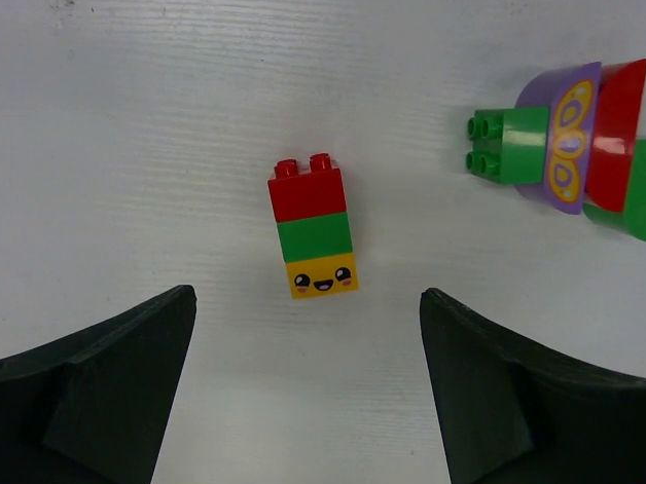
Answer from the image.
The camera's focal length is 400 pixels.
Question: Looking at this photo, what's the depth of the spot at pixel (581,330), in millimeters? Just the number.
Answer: 232

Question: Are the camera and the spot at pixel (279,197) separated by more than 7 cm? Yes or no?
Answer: Yes.

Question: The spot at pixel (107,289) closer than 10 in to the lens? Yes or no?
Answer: Yes.

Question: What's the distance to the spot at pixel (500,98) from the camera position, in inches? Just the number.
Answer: 7.6

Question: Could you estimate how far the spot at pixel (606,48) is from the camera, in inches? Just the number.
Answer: 7.4

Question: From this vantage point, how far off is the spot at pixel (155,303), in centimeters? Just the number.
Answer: 12.1

